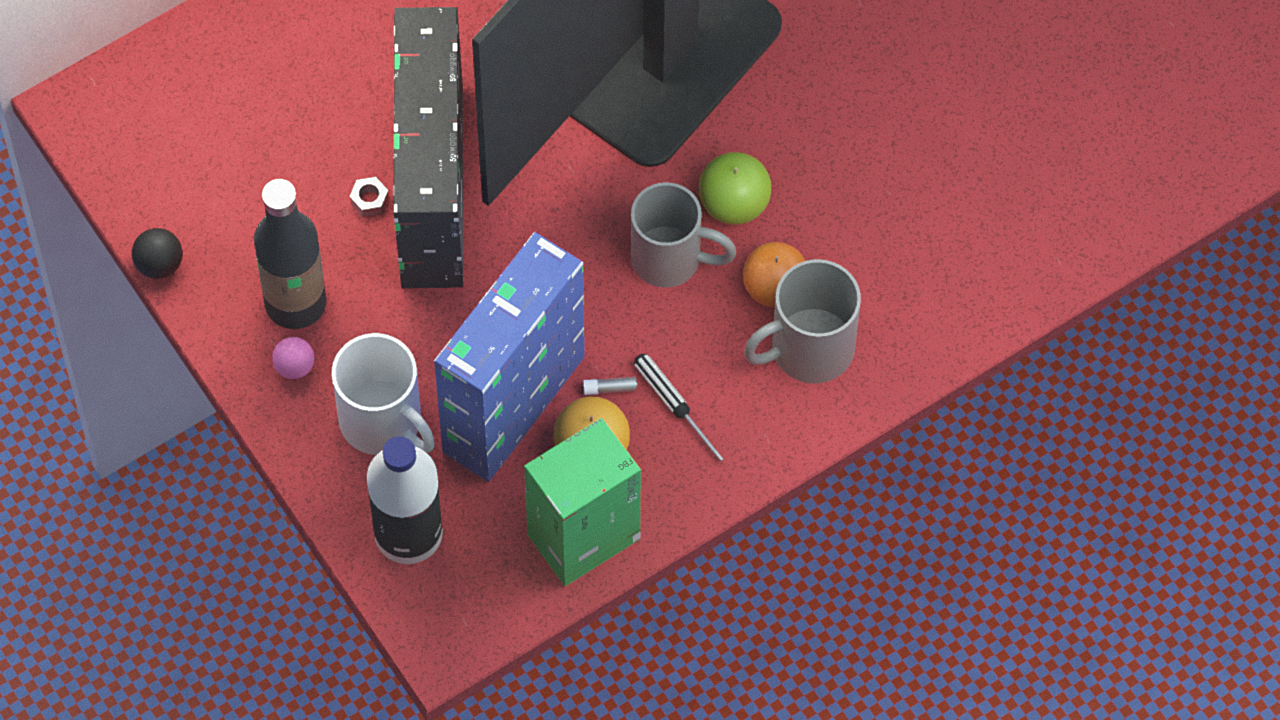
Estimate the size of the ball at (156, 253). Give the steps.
Physical span ≈ 4.9 cm
Opposite edges: (131, 253), (182, 253)
Apparent span = 182 - 131 = 51 px
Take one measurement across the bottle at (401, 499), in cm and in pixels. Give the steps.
Physical span ≈ 6.3 cm
Opposite edges: (370, 504), (438, 495)
Apparent span = √((438 - 370)² + (504 - 495)²) = 69 px
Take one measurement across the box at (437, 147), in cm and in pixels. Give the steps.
Physical span ≈ 6.4 cm
Opposite edges: (394, 148), (462, 147)
Apparent span = √((462 - 394)² + (148 - 147)²) = 68 px
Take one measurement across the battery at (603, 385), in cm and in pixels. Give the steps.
Physical span ≈ 4.9 cm
Opposite edges: (584, 387), (636, 384)
Apparent span = √((636 - 584)² + (387 - 384)²) = 52 px
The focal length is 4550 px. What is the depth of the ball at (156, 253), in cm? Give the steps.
Depth = focal length × physical span / apparent span = 4550 × 4.9 / 51 = 437.2 cm
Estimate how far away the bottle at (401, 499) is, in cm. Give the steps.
Depth = focal length × physical span / apparent span = 4550 × 6.3 / 69 = 415.4 cm
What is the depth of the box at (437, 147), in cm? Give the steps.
Depth = focal length × physical span / apparent span = 4550 × 6.4 / 68 = 428.2 cm
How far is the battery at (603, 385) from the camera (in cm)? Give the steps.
Depth = focal length × physical span / apparent span = 4550 × 4.9 / 52 = 428.8 cm
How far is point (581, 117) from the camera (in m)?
4.449
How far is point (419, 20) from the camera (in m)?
4.316
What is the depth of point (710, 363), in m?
4.352
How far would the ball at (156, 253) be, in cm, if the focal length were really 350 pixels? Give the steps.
Depth = focal length × physical span / apparent span = 350 × 4.9 / 51 = 33.6 cm
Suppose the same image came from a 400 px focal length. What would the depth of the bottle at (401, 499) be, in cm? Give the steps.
Depth = focal length × physical span / apparent span = 400 × 6.3 / 69 = 36.5 cm
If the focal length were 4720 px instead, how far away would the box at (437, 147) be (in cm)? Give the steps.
Depth = focal length × physical span / apparent span = 4720 × 6.4 / 68 = 444.2 cm
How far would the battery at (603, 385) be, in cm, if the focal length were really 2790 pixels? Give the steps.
Depth = focal length × physical span / apparent span = 2790 × 4.9 / 52 = 262.9 cm
